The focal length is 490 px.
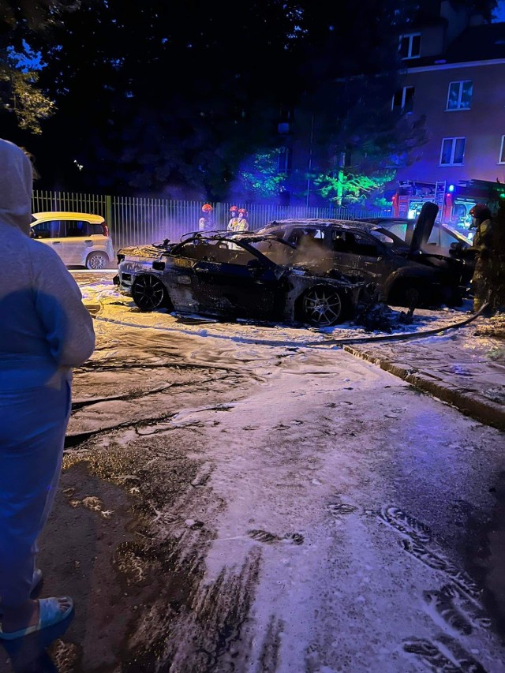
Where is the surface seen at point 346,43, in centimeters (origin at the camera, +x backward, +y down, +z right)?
(-2606, -1559, 502)

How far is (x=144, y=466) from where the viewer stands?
11.9 ft

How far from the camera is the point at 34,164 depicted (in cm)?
2489

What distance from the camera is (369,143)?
83.7 ft

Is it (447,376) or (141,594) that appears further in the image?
(447,376)

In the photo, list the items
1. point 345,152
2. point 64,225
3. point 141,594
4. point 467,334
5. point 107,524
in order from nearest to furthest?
point 141,594 < point 107,524 < point 467,334 < point 64,225 < point 345,152

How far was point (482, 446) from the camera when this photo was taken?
4172mm

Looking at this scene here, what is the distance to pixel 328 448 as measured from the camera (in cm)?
400

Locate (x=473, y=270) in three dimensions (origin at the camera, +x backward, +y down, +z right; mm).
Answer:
(-10938, -1481, 4929)

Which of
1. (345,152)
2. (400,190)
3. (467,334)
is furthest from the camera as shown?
(345,152)

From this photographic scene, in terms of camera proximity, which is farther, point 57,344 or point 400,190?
point 400,190

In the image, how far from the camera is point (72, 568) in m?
2.55

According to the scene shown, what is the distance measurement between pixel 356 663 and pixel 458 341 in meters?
6.92

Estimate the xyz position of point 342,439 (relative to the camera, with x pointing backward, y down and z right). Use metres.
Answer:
(-4.18, 0.88, 0.77)

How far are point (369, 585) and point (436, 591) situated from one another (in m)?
0.33

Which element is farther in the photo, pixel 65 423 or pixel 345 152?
pixel 345 152

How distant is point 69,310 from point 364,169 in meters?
27.0

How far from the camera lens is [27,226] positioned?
197 centimetres

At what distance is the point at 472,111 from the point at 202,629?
29.7 meters

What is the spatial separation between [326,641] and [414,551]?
34.8 inches

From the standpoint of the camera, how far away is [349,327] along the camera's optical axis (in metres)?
8.71

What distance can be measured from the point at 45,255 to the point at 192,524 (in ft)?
6.08

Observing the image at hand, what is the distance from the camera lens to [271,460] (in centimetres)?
375
